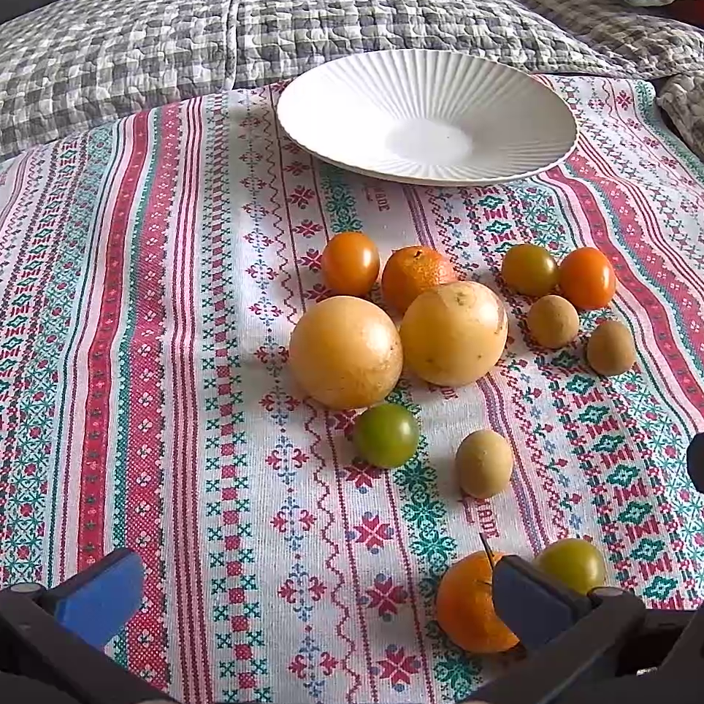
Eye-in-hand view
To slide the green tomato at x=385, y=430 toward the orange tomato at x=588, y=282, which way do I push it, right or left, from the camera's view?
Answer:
Right
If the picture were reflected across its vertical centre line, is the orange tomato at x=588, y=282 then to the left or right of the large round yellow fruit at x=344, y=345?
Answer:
Left
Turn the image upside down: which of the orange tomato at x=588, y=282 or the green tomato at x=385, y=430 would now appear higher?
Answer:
The green tomato
